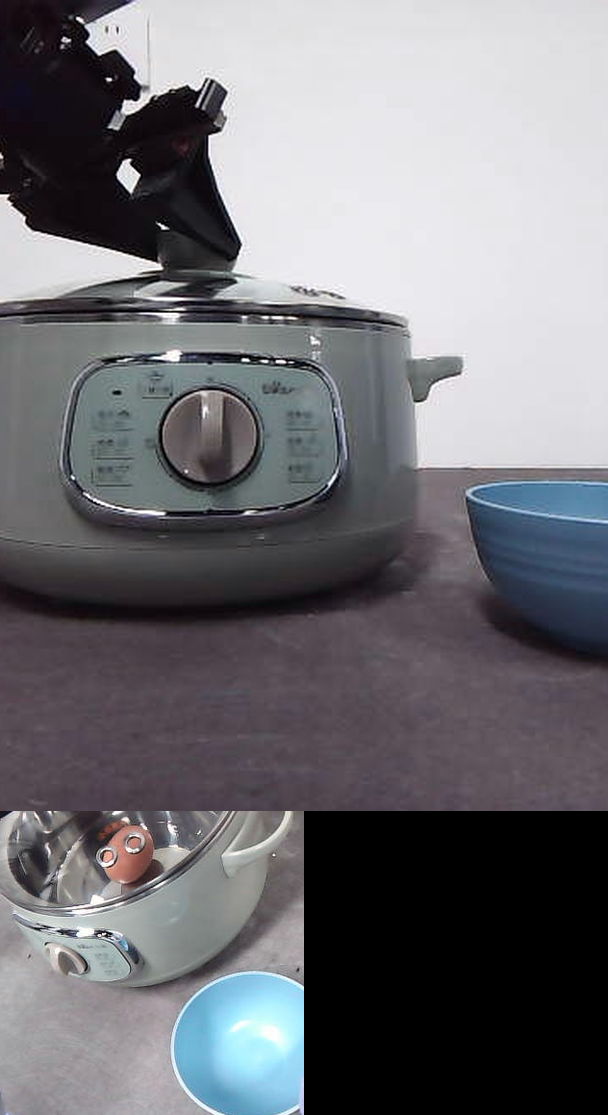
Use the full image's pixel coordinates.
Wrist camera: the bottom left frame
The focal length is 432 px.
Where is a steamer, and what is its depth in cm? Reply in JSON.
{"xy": [159, 921], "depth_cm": 33.2}
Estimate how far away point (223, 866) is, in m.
0.327
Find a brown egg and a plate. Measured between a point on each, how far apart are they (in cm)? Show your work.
Brown egg: at (130, 855), depth ≈ 40.0 cm
Plate: at (253, 1046), depth ≈ 37.4 cm
Offset in the image plane ≈ 20.5 cm
Depth offset = 40.0 - 37.4 = 2.6 cm
Total distance = √(offset in the image plane² + depth offset²) = √(20.5² + 2.6²) = 20.7 cm
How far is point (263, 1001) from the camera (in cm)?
36.2
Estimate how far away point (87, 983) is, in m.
0.468
